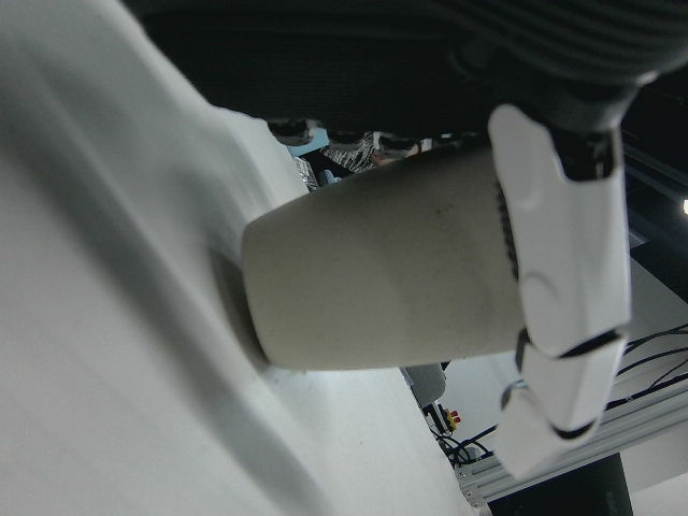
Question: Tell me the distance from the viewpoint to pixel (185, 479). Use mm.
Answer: 98 millimeters

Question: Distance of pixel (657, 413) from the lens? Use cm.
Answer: 72.4 centimeters

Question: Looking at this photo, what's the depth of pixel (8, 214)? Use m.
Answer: 0.082 meters

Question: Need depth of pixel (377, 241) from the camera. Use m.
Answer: 0.125 meters

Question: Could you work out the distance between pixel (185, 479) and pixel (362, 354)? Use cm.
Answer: 5.7 centimeters

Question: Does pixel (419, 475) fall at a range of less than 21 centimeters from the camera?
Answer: no

